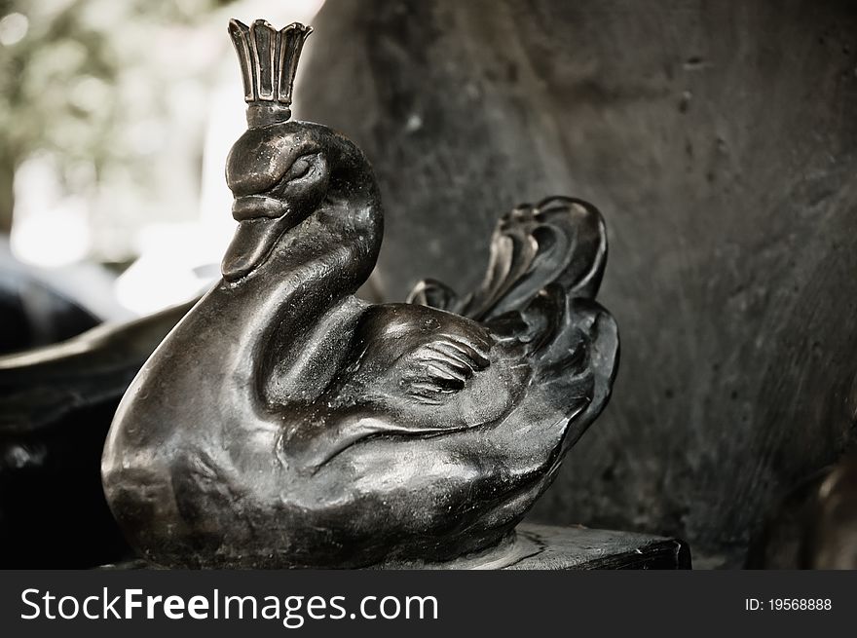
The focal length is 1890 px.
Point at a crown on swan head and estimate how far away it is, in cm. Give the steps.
Pixel: (268, 67)
Edges: (266, 20), (268, 124)
Size in the image = √((268 − 266)² + (124 − 20)²) = 104 px
Physical size ≈ 5.8 cm
Distance from the camera = focal length × physical size / size in the image = 1890 × 5.8 / 104 = 105.4 cm
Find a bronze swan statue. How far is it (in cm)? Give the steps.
Pixel: (352, 371)
Edges: (106, 492), (605, 246)
Size in the image = √((605 − 106)² + (492 − 246)²) = 556 px
Physical size ≈ 30.9 cm
Distance from the camera = focal length × physical size / size in the image = 1890 × 30.9 / 556 = 105.0 cm
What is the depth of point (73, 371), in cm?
136.1
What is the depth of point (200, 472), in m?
1.003
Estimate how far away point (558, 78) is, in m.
1.489
